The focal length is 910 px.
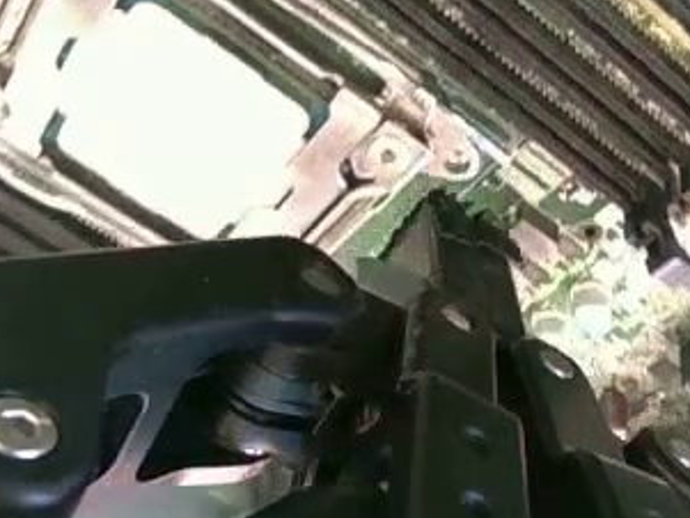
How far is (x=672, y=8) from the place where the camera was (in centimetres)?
15.1

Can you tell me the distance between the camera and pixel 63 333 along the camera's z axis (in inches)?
3.23

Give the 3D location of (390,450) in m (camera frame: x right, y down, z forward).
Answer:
(0.005, 0.019, 0.090)

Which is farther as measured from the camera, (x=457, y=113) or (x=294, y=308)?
(x=457, y=113)

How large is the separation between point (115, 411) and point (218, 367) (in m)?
0.016

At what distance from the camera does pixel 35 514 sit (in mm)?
67

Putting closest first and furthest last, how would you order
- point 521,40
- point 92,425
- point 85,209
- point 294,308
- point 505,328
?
1. point 92,425
2. point 294,308
3. point 505,328
4. point 521,40
5. point 85,209

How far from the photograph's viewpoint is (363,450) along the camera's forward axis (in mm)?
100

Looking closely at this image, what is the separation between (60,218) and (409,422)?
0.143 metres

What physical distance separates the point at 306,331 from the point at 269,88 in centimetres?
7.5

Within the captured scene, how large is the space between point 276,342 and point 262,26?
8.0 cm

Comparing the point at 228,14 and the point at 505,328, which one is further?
the point at 228,14

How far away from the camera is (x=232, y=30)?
167 mm

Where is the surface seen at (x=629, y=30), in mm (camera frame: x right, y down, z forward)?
(48, -39, 154)

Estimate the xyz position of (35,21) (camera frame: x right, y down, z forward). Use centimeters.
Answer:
(-5.7, -4.4, 17.2)

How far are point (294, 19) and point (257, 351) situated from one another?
0.262 feet

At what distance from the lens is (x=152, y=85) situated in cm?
17.4

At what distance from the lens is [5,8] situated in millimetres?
172

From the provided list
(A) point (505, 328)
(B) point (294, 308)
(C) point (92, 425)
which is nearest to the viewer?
(C) point (92, 425)

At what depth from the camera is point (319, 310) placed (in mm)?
109

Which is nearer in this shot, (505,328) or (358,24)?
(505,328)

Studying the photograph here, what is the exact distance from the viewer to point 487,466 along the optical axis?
8.7 cm

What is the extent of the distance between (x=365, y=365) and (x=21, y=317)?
48 mm
